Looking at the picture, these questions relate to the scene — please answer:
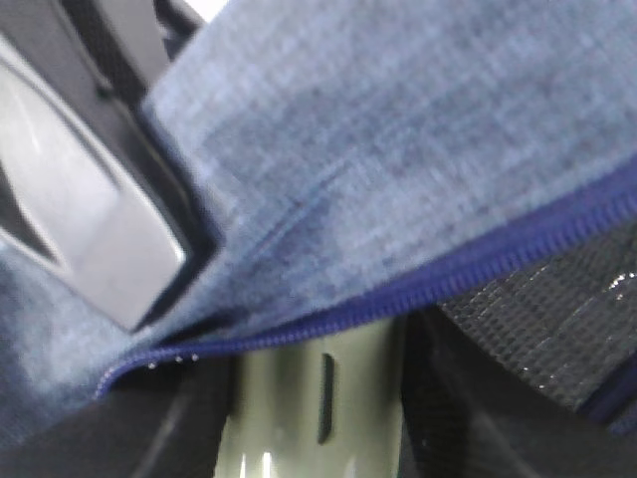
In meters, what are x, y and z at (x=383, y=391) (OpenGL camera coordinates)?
(0.014, -0.037, -0.105)

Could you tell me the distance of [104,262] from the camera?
0.251 feet

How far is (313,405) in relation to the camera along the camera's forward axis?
0.327ft

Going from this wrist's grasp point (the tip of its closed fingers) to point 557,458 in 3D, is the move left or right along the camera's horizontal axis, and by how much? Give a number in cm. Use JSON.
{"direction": "right", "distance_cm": 2.9}

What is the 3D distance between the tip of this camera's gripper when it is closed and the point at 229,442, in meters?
0.033

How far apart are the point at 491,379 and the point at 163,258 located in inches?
2.17

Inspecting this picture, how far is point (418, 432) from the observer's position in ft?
0.333

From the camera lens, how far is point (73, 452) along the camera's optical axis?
0.060 meters

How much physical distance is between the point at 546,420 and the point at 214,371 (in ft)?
0.191

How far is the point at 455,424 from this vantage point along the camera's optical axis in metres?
0.077

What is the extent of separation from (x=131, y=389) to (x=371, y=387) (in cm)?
4.9

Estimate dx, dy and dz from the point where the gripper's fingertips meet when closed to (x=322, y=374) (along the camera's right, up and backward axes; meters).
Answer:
(0.002, -0.005, 0.023)

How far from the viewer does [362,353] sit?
0.329 ft

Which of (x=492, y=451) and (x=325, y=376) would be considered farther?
(x=325, y=376)

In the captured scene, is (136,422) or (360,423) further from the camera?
(360,423)

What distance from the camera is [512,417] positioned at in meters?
0.068

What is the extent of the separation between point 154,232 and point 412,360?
0.060m

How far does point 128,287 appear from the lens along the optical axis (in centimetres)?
7.7

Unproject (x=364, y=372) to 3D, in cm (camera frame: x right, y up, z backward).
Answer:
(0.9, -3.1, -10.1)

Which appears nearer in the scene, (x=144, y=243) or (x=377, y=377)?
(x=144, y=243)

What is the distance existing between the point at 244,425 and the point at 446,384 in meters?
0.047

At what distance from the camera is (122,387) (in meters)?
0.077

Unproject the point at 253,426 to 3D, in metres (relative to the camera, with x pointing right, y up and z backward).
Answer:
(-0.014, -0.044, -0.104)

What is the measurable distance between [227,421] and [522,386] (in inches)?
2.49
